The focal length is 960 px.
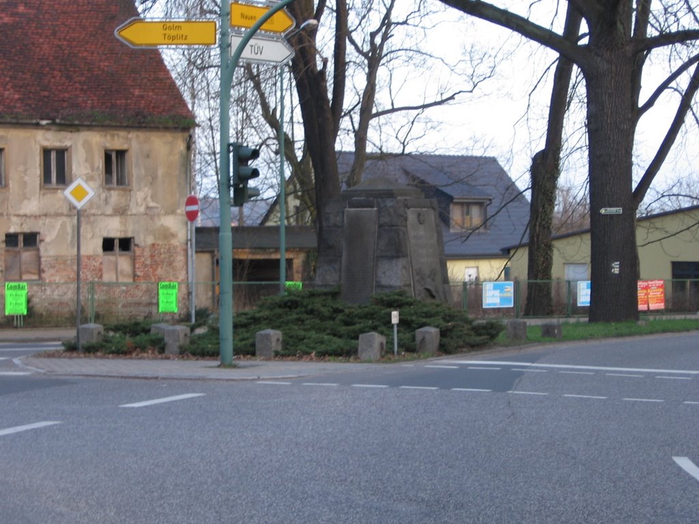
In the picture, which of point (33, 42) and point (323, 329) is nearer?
point (323, 329)

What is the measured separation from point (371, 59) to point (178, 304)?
34.1 feet

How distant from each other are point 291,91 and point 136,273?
8.30 meters

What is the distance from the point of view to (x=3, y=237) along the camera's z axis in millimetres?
32156

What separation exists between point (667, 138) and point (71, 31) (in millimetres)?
21610

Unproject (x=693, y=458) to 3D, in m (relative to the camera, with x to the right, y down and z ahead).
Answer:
(2.95, 1.69, 8.26)

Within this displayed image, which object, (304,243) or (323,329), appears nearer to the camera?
(323,329)

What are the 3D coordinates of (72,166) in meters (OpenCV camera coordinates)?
(-9.44, -3.26, 32.72)

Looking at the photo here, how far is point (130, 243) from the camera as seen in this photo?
33.5 metres

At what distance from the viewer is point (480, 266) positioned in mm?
53250

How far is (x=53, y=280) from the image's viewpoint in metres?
32.4

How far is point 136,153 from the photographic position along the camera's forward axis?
3325 cm

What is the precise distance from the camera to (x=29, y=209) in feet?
106

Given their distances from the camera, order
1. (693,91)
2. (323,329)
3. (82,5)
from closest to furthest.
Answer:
(323,329) → (693,91) → (82,5)

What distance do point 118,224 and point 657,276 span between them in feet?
82.1

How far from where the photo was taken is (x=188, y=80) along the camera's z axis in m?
23.0

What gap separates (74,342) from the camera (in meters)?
19.8

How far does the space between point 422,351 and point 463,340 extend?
0.95 meters

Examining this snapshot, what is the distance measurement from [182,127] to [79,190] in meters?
15.6

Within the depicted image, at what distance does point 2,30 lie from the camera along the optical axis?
3466 cm

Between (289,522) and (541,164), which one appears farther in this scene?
(541,164)

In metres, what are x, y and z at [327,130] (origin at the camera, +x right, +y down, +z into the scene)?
(-0.59, -3.49, 25.53)

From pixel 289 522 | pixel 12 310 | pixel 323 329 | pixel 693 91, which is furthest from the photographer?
pixel 12 310
